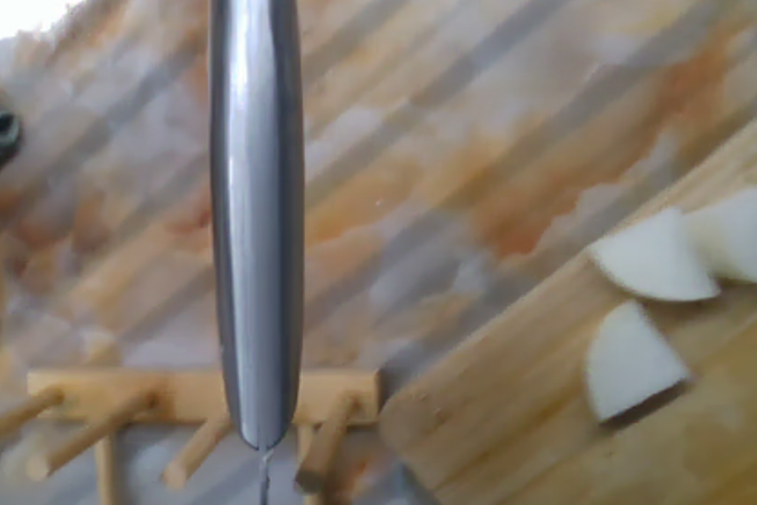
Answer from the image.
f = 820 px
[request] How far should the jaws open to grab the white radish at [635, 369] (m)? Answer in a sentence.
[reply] A grasp on the white radish at [635, 369] requires a jaw opening of about 0.03 m.
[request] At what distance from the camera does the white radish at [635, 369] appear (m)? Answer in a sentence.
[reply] In this image, the depth of the white radish at [635, 369] is roughly 0.30 m.
